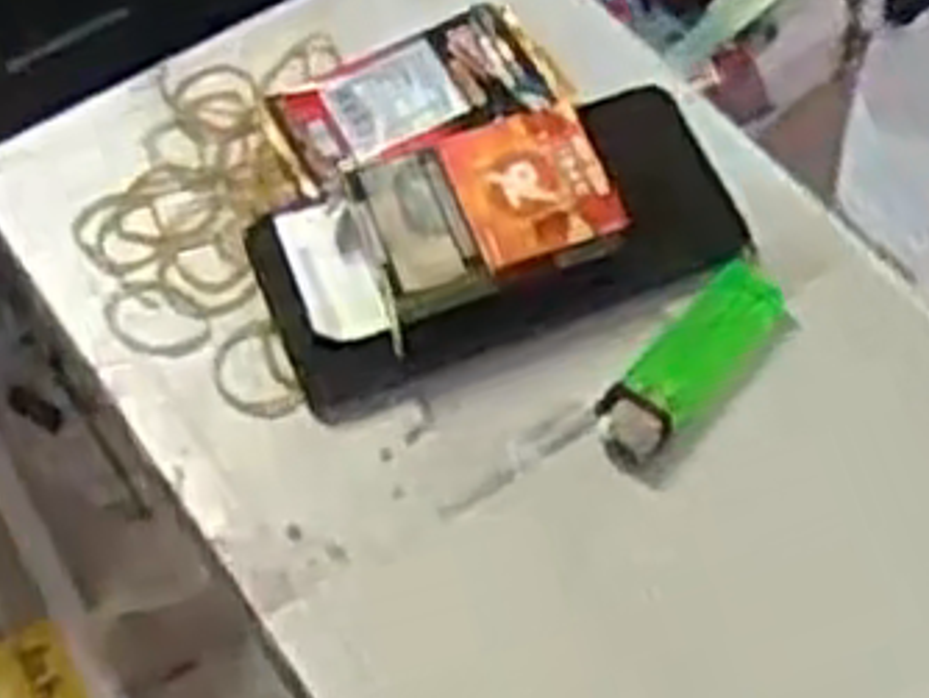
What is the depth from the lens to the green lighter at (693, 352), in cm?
60.0
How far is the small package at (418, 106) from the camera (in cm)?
67.9
